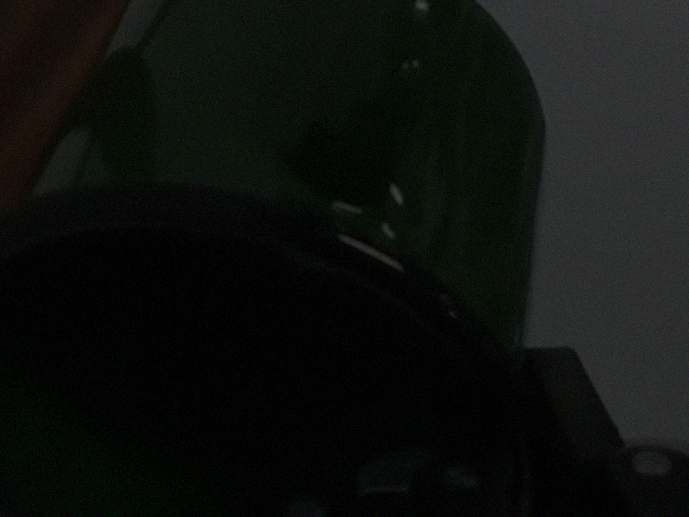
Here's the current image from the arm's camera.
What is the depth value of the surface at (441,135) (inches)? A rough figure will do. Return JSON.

{"value_in": 7}

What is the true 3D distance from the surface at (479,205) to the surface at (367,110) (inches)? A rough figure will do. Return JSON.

{"value_in": 1}

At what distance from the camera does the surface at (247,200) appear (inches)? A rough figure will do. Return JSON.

{"value_in": 6}

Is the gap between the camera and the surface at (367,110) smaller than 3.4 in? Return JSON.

{"value": false}

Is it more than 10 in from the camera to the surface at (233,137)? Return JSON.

{"value": false}

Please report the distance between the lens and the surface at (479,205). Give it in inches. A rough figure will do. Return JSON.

{"value_in": 7}

